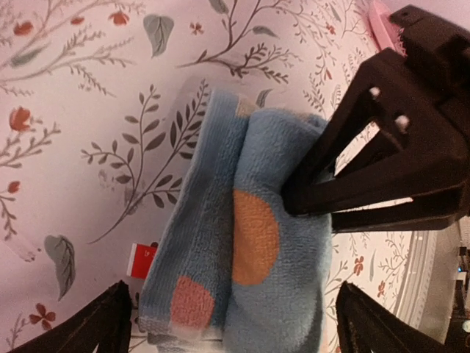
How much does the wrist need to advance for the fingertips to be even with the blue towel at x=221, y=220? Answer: Ignoring sideways offset, the blue towel at x=221, y=220 is ahead of the fingertips along the approach axis by 2.5 cm.
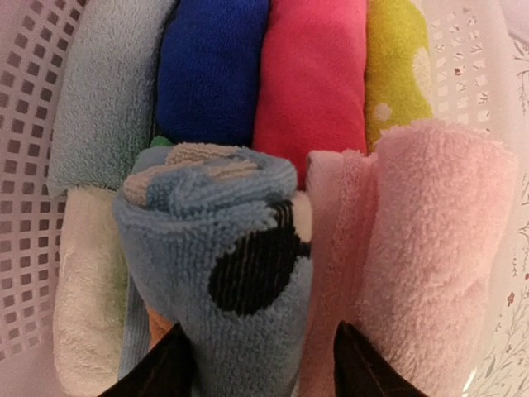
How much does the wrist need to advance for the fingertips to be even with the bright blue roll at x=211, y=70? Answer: Ignoring sideways offset, the bright blue roll at x=211, y=70 is ahead of the fingertips along the approach axis by 6.7 cm.
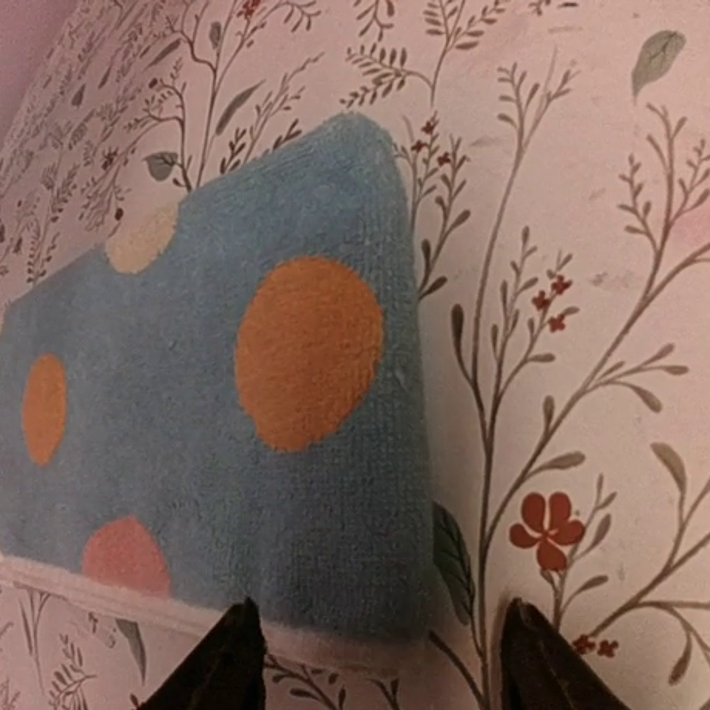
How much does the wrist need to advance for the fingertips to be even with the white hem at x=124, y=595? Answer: Ignoring sideways offset, the white hem at x=124, y=595 is ahead of the fingertips along the approach axis by 3.4 cm.
